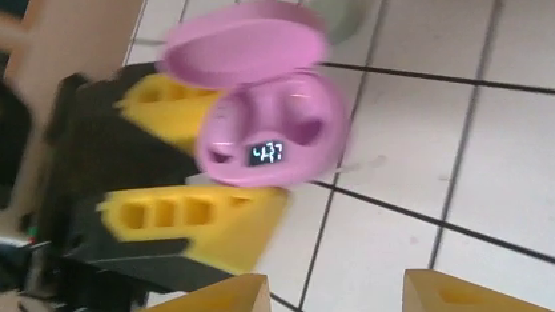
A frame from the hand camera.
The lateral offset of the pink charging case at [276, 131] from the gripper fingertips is 19 millimetres left.
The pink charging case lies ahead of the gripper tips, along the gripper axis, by 91 millimetres.
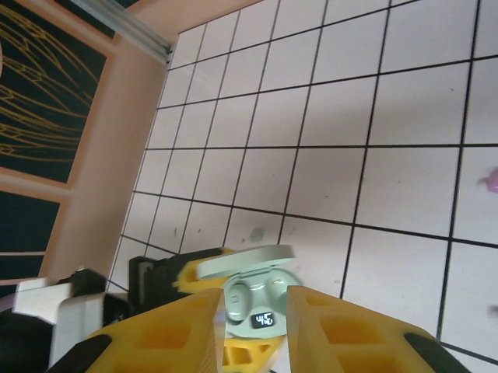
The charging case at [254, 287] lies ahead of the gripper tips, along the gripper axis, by 76 millimetres.
